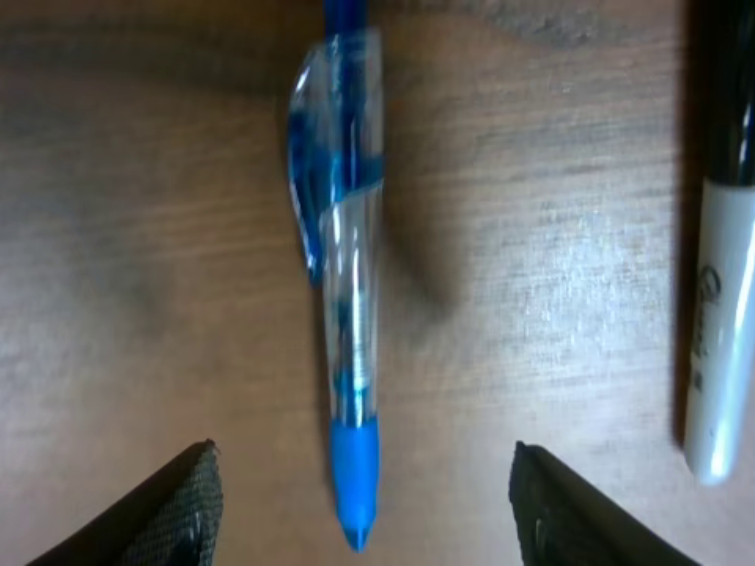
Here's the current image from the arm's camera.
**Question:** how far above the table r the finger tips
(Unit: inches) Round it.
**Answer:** The tool tip's height over the table is 1 inch.

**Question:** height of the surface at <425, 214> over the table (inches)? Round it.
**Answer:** Relative to the table, the height of the surface at <425, 214> is 0 inches.

